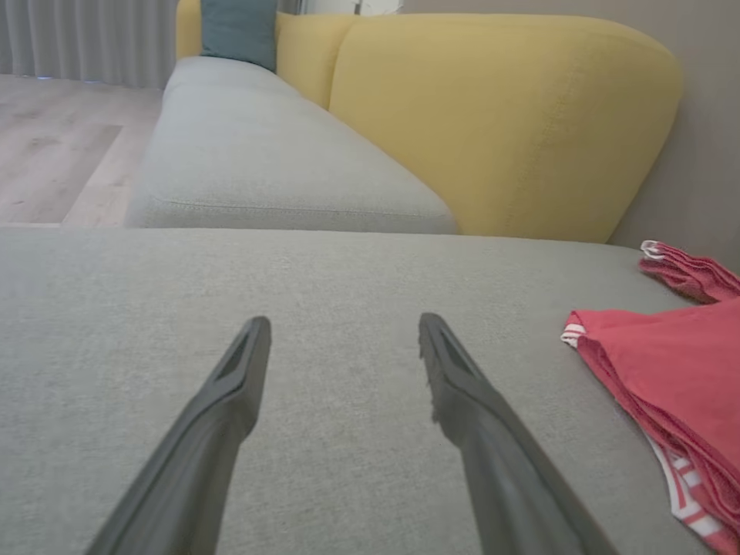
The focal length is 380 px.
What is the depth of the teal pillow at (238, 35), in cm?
228.0
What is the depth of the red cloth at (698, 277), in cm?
42.4
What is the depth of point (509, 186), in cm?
65.9
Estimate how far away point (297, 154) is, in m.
0.701
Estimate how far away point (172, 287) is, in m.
0.284
